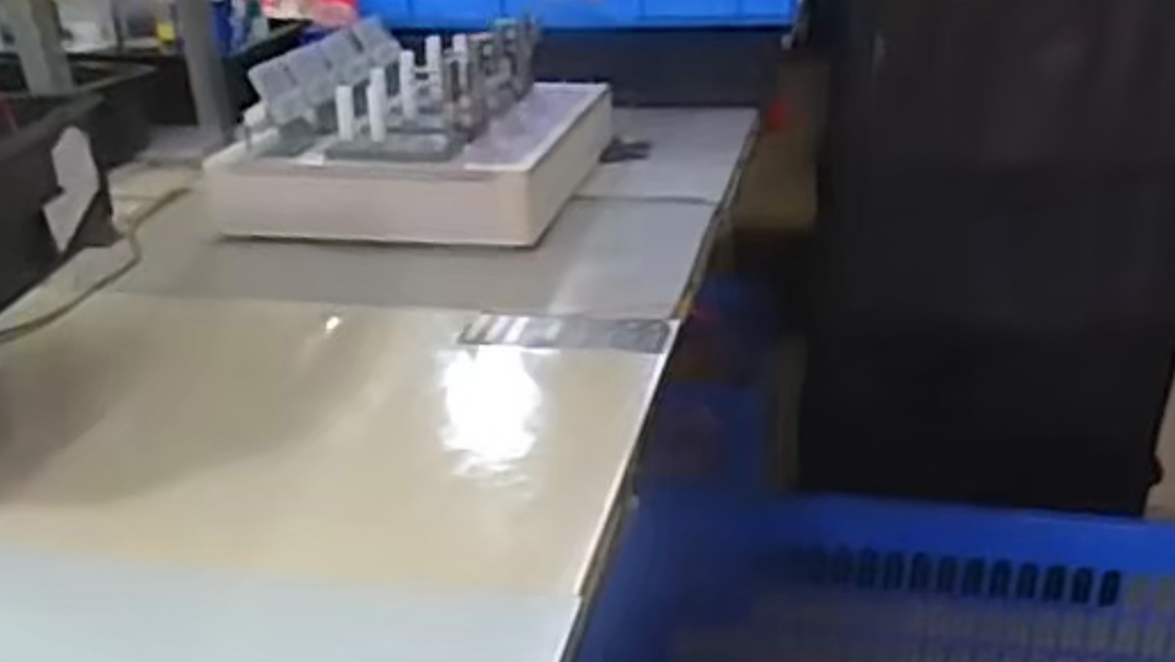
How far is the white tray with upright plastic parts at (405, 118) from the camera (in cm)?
129.9
